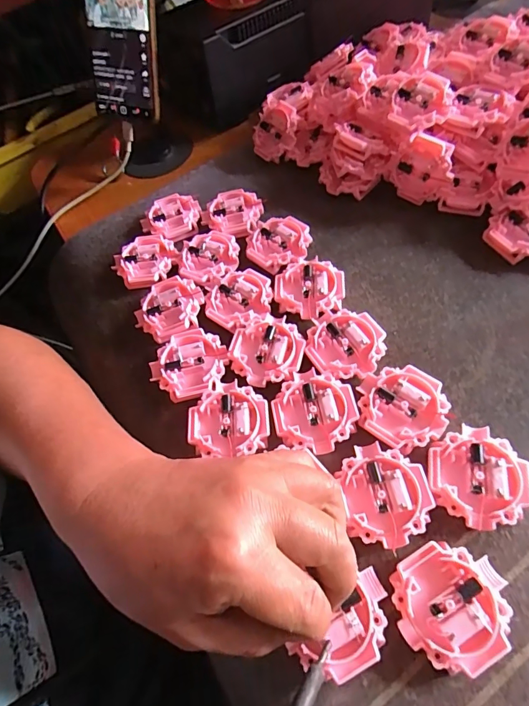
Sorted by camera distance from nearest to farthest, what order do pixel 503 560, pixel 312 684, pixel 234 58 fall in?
pixel 312 684 < pixel 503 560 < pixel 234 58

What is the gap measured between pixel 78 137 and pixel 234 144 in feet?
0.692

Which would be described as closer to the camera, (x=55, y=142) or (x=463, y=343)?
(x=463, y=343)

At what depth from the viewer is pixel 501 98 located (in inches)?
12.80

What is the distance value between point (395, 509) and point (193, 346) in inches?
6.63

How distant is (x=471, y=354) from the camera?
0.910ft

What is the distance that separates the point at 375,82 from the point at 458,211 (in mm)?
145

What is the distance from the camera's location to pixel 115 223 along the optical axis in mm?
396

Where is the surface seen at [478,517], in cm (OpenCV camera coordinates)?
(11.5, 8.8, 21.9)

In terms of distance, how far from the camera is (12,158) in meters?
0.499

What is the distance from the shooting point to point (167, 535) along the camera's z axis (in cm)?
16.7

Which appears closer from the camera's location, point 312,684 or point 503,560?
point 312,684

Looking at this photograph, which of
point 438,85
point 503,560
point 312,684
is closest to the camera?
point 312,684

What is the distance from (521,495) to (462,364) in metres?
0.090

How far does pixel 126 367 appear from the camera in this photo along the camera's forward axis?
0.316 m

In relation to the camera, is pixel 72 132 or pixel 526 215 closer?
pixel 526 215

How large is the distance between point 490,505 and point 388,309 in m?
0.146

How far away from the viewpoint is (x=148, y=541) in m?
0.168

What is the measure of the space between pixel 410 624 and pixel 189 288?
10.06 inches

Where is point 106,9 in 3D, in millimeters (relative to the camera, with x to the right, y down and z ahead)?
(-138, -301, 353)

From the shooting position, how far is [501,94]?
12.81 inches

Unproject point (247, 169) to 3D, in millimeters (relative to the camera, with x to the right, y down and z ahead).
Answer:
(-18, -189, 416)

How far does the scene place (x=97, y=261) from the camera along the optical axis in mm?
374
